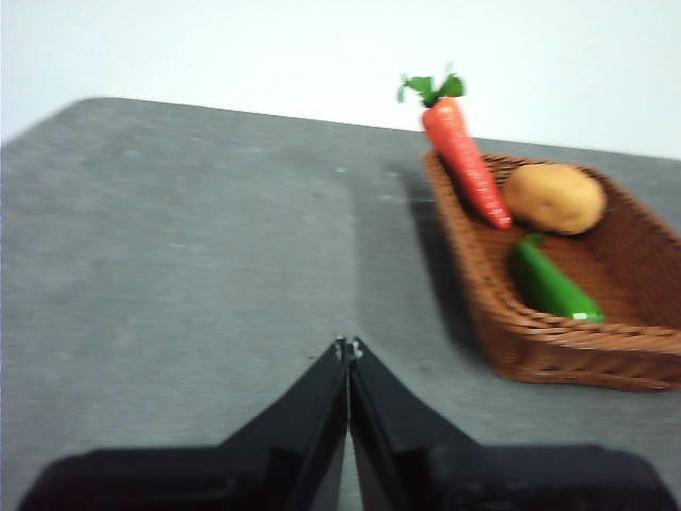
Q: At what distance from the camera does the potato at pixel (x=554, y=198) appear?
A) 17.4 in B) 25.4 in
A: A)
Q: how far away is the carrot at pixel (x=466, y=159) from the camera in this shot
A) 18.0 in B) 11.9 in
A: A)
Q: Give me the range from the camera to the brown wicker basket at pixel (x=597, y=351).
A) 10.1 in B) 7.0 in
A: A)
Q: Estimate the camera's range to the dark-green pepper at pixel (x=552, y=285).
A) 13.2 in B) 8.5 in C) 5.5 in D) 3.5 in
A: A)
Q: Between the spot at (x=32, y=153) and the spot at (x=480, y=104), which is nearer the lens?
A) the spot at (x=32, y=153) B) the spot at (x=480, y=104)
A: A)
